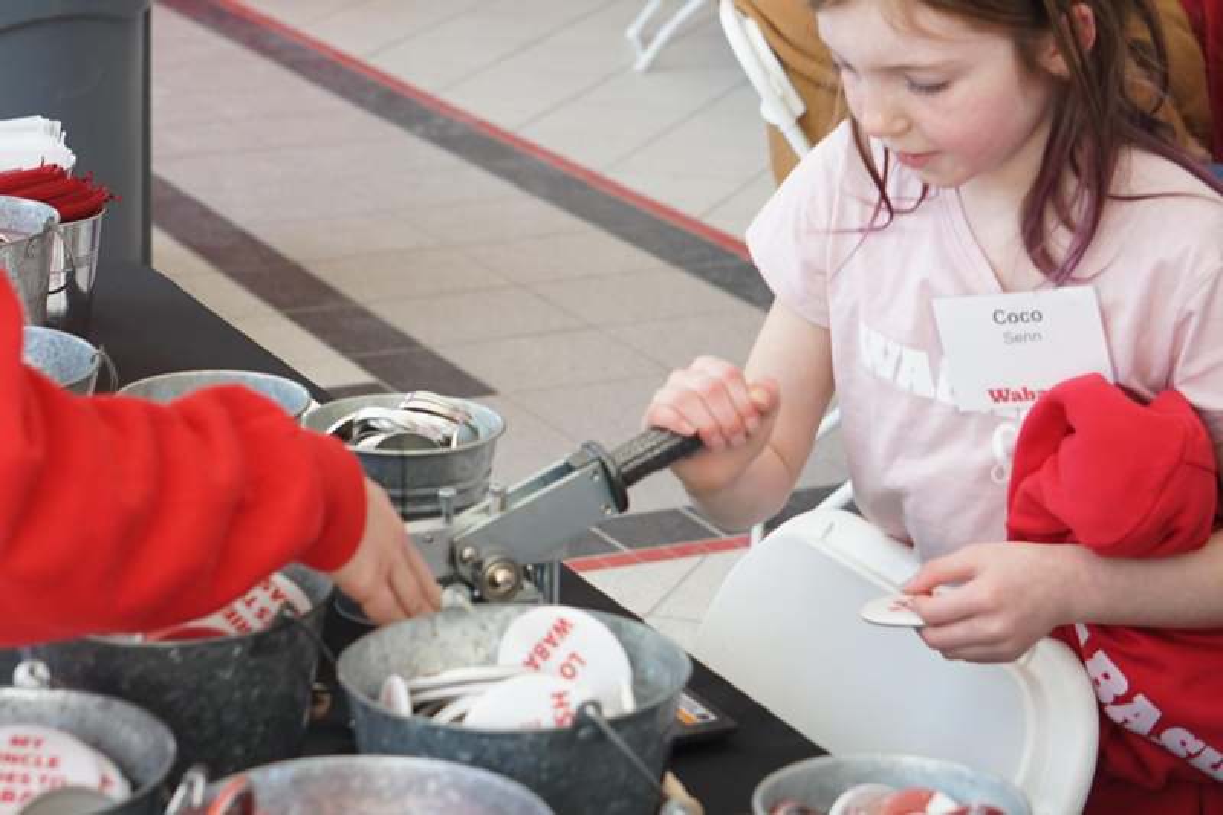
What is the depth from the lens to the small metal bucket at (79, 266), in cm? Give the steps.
Edge pixels: (93, 214), (78, 334)
True size across the view ≈ 8.2 cm
Size in the image = √((93 - 78)² + (334 - 214)²) = 121 px
Focal length ≈ 2870 px
Distance = focal length · true size / size in the image = 2870 · 8.2 / 121 = 194.5 cm
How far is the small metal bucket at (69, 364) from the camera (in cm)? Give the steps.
Edge pixels: (24, 335), (104, 367)
True size across the view ≈ 5.2 cm
Size in the image = √((104 - 24)² + (367 - 335)²) = 86 px
Distance = focal length · true size / size in the image = 2870 · 5.2 / 86 = 173.5 cm
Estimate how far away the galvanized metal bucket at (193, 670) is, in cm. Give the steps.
Edge pixels: (15, 682), (327, 583)
True size across the view ≈ 15.2 cm
Size in the image = √((327 - 15)² + (682 - 583)²) = 327 px
Distance = focal length · true size / size in the image = 2870 · 15.2 / 327 = 133.4 cm
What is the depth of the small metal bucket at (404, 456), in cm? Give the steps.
Edge pixels: (307, 426), (503, 418)
True size across the view ≈ 10.4 cm
Size in the image = √((503 - 307)² + (426 - 418)²) = 196 px
Distance = focal length · true size / size in the image = 2870 · 10.4 / 196 = 152.3 cm
